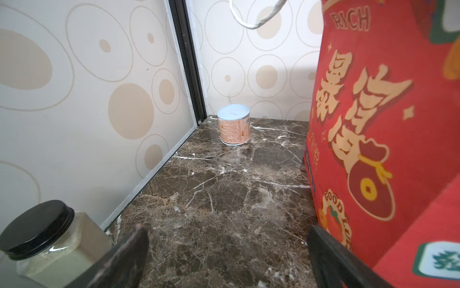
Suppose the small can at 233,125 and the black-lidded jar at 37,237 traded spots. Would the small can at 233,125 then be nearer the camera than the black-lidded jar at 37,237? Yes
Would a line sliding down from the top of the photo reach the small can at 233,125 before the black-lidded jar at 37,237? Yes
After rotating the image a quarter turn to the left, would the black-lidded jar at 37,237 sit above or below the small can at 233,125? Below
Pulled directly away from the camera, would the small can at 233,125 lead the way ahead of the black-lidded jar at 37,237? Yes
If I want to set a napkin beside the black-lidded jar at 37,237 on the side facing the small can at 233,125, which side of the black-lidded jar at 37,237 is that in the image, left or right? Right
